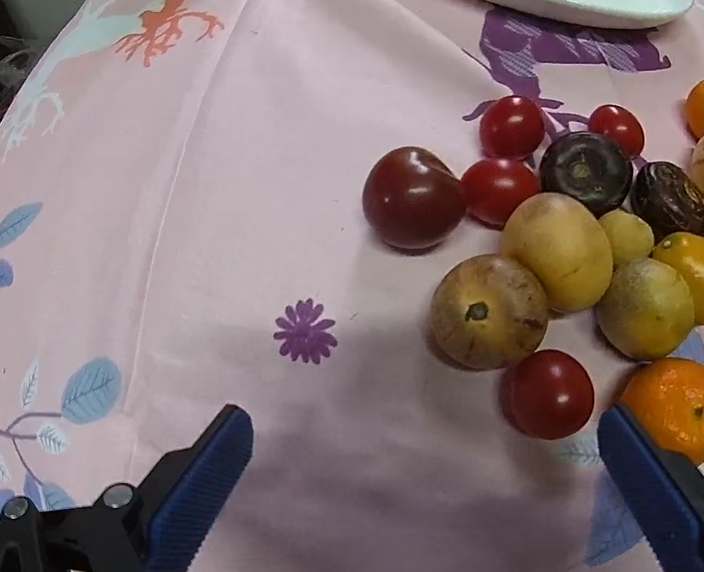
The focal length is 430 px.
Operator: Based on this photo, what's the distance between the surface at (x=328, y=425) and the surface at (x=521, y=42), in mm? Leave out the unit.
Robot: 239
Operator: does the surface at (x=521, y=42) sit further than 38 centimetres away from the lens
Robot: No.
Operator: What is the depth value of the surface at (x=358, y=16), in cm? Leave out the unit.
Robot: 23.5
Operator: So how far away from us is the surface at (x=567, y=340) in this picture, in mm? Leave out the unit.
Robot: 152
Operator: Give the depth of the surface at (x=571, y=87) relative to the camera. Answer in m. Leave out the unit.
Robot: 0.199
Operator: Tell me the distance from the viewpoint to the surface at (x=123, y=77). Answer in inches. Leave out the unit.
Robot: 9.7
